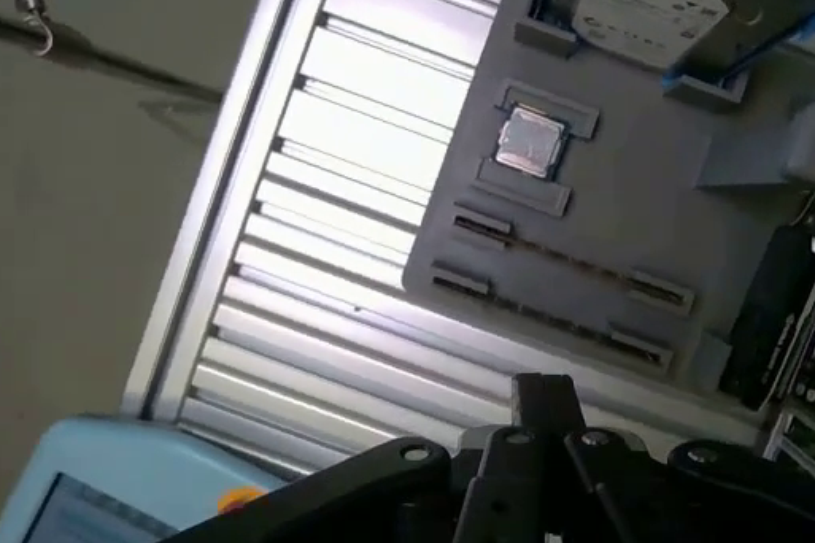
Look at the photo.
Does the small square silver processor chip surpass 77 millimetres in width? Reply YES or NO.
NO.
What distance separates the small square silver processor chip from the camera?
354 millimetres.
